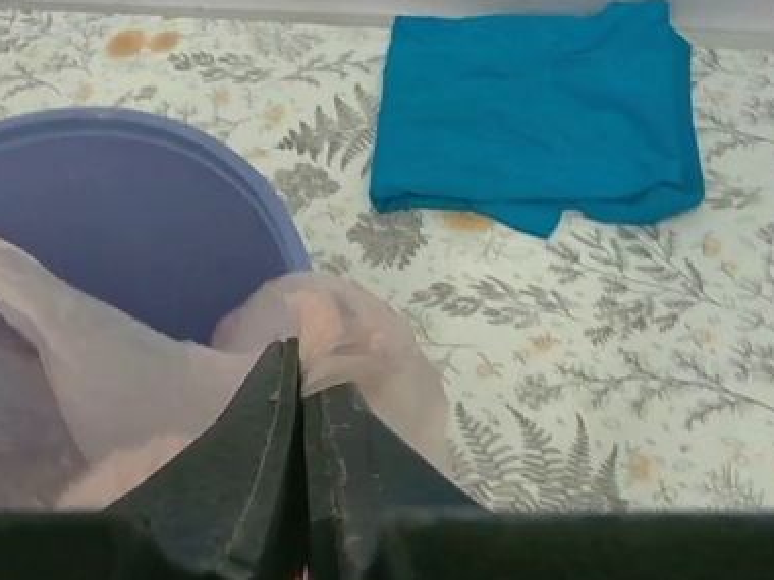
### After spinning the image half a turn, is the bright blue cloth at (534, 127) on the right-hand side?
1) no
2) yes
1)

### Assuming grippers parked at each side edge of the image and the closer one picks things up, will the left gripper pick up the bright blue cloth at (534, 127)?
1) yes
2) no
2)

